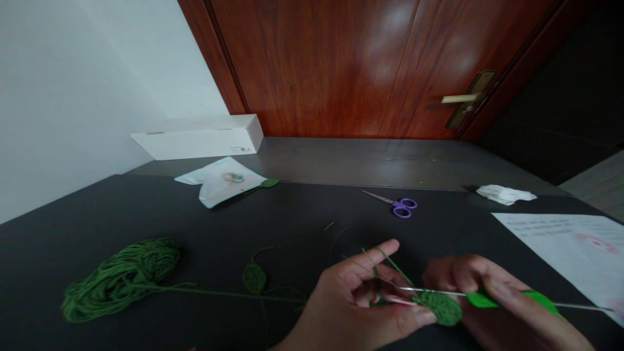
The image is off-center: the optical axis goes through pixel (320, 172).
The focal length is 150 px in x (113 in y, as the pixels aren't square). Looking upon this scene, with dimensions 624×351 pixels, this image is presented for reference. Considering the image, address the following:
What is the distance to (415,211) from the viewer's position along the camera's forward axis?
1.043 ft

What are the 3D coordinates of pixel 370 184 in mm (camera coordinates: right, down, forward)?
(132, 40, 404)

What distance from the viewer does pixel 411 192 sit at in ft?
1.222

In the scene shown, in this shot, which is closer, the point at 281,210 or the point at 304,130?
the point at 281,210

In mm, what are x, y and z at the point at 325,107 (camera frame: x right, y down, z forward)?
(22, -354, 633)

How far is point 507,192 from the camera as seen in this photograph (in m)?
0.333

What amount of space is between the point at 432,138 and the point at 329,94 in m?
0.516

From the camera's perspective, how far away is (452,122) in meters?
0.615

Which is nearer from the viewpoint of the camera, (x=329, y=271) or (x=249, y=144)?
(x=329, y=271)

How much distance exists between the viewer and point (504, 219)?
11.85 inches

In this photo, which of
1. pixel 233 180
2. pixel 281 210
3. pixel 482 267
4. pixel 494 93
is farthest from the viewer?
pixel 494 93

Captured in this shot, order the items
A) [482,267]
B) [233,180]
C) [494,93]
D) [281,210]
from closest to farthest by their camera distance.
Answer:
[482,267] < [281,210] < [233,180] < [494,93]

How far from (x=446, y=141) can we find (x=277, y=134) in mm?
772

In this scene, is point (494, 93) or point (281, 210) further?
point (494, 93)

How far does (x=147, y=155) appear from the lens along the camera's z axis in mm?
525

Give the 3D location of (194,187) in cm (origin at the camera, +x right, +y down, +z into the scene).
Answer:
(-32.5, 5.1, 40.0)

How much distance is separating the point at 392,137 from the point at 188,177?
2.490ft

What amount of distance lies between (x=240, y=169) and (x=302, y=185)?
0.199 meters

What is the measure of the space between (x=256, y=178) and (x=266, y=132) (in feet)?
1.501

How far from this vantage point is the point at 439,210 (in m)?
0.321

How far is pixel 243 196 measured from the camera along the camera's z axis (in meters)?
0.372

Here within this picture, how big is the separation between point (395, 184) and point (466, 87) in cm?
53.3

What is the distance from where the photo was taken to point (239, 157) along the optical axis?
1.904 ft
